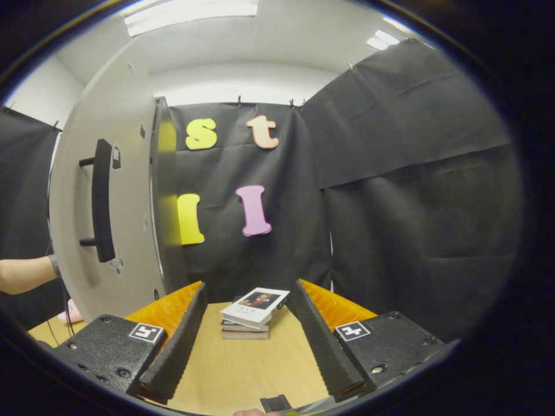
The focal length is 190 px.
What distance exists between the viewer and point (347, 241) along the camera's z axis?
1.05 meters

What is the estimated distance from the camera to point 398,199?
78.1 centimetres

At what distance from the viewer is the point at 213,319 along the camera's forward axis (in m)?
0.66

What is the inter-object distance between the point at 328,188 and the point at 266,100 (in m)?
0.92

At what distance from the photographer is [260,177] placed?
113.3 cm

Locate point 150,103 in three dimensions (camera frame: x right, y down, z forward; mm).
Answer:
(-406, -414, 423)

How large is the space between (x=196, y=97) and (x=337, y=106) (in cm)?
105.7

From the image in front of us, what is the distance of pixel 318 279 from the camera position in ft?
3.82

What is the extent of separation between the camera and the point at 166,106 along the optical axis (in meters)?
0.56

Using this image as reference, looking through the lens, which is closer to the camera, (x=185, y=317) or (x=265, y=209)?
(x=185, y=317)

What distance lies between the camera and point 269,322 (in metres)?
0.61

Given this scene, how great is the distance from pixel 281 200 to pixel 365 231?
1.817ft

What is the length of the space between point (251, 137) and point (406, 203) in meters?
1.03

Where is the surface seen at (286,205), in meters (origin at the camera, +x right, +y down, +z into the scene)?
(0.058, -0.015, 1.173)

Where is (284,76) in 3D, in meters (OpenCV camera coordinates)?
(0.114, -1.165, 1.113)

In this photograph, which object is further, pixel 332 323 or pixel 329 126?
pixel 329 126

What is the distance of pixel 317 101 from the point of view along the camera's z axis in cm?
110.7

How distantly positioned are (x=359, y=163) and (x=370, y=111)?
356 millimetres

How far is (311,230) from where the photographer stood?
1174 millimetres

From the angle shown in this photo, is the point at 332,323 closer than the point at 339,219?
Yes

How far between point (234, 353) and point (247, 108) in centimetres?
158.1
